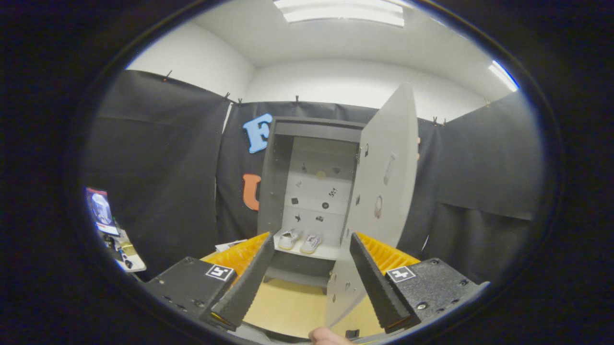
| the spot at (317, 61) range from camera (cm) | 135 |
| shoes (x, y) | (311, 245) |
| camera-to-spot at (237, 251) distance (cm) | 10 |
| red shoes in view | No |
